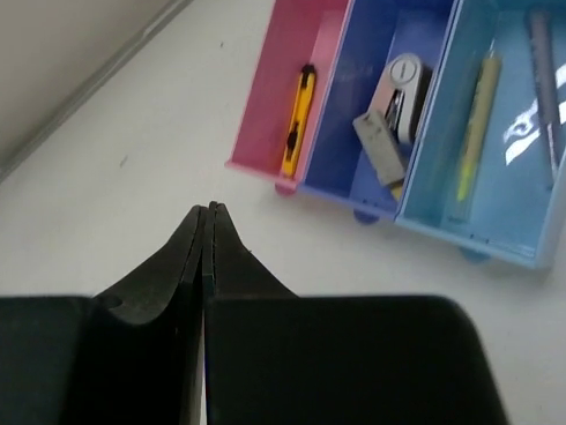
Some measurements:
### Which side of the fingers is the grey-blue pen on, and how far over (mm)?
right 214 mm

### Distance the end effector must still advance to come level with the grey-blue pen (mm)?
179 mm

